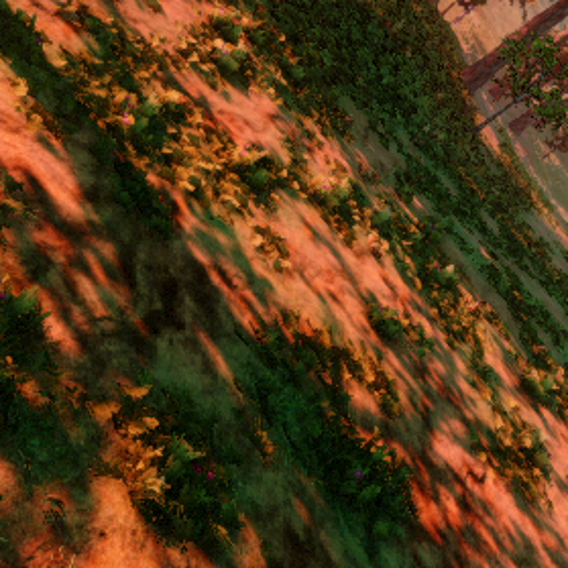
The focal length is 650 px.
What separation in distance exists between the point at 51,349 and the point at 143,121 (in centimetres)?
359

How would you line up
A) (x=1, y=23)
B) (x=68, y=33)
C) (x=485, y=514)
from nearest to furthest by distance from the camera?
(x=1, y=23), (x=68, y=33), (x=485, y=514)

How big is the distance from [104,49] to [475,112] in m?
25.7

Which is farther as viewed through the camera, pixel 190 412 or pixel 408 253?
pixel 408 253

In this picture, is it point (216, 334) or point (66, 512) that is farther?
point (216, 334)

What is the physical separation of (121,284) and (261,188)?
3986 mm

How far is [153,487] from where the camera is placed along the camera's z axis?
4.16 metres

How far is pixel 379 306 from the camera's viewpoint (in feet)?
30.7

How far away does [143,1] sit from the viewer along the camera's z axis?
983 centimetres

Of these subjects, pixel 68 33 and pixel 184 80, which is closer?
pixel 68 33

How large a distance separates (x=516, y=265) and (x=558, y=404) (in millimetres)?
7012

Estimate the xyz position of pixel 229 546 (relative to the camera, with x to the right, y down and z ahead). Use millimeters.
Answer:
(-364, 1671, 4688)

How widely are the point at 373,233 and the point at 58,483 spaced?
8.50m

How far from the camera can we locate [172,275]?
6.16 metres

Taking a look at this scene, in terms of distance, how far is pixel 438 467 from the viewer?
8254 mm

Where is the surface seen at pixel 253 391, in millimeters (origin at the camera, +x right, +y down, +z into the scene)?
(-276, 908, 6123)

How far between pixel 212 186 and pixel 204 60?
3331 millimetres

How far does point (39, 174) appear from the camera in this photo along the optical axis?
5433 mm

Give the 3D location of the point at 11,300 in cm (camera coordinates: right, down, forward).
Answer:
(-170, 7, 415)

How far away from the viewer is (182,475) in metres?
4.43

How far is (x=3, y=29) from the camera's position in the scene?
6562 millimetres

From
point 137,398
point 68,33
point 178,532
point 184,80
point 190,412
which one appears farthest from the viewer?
point 184,80

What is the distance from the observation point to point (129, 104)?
7.35m
